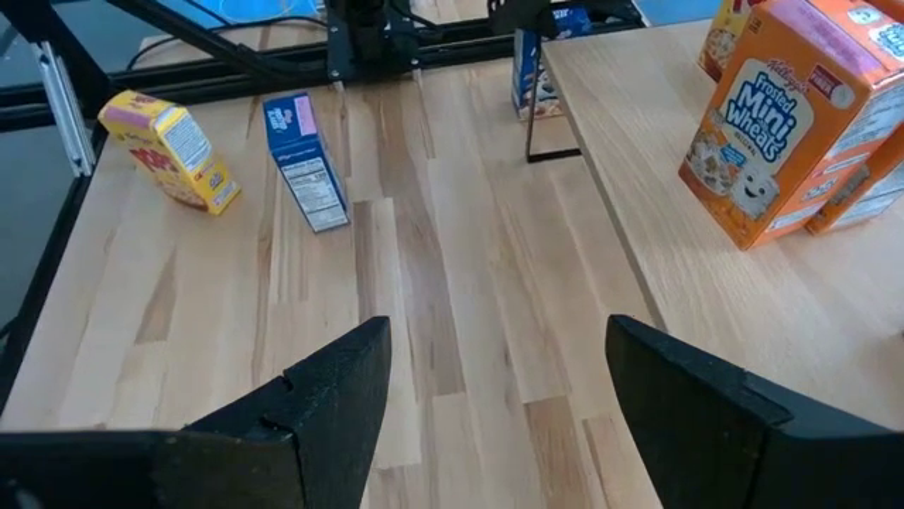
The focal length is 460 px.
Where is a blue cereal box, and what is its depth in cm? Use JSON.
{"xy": [297, 143], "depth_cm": 39.4}
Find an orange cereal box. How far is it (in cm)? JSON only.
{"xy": [870, 190], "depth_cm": 24.7}
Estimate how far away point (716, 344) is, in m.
0.249
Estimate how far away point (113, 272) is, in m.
0.474
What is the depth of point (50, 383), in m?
0.409
